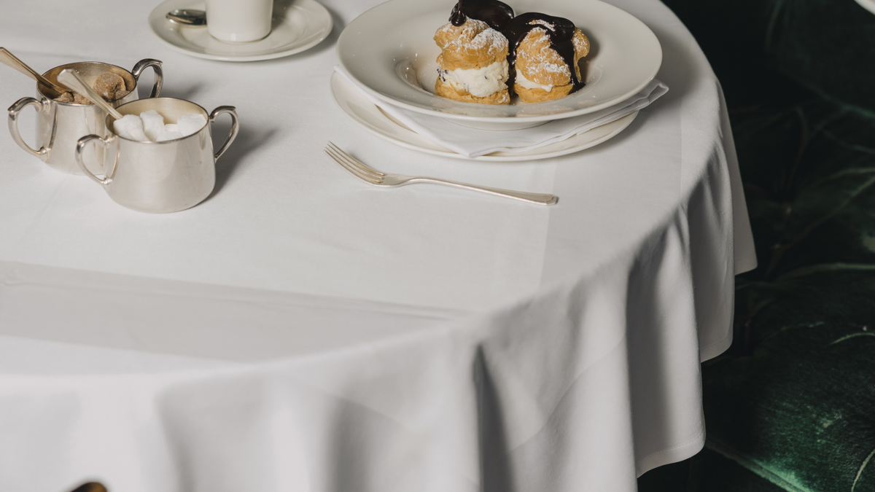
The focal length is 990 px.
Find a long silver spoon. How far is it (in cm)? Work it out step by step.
Pixel: (86, 90)
Edges: (60, 71), (121, 118)
Size in the image = sqrt((121 - 60)^2 + (118 - 71)^2) = 77 px
Physical size ≈ 5.1 cm
Distance from the camera = focal length * physical size / size in the image = 990 * 5.1 / 77 = 65.6 cm
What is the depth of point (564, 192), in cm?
70.9
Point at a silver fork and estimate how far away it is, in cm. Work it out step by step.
Pixel: (408, 181)
Edges: (328, 156), (555, 201)
Size in the image = sqrt((555 - 328)^2 + (201 - 156)^2) = 231 px
Physical size ≈ 16.7 cm
Distance from the camera = focal length * physical size / size in the image = 990 * 16.7 / 231 = 71.6 cm
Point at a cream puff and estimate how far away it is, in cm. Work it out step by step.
Pixel: (544, 57)
Edges: (539, 13), (548, 100)
Size in the image = sqrt((548 - 539)^2 + (100 - 13)^2) = 87 px
Physical size ≈ 6.7 cm
Distance from the camera = focal length * physical size / size in the image = 990 * 6.7 / 87 = 76.2 cm
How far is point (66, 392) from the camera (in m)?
0.569
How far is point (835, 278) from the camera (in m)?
1.017
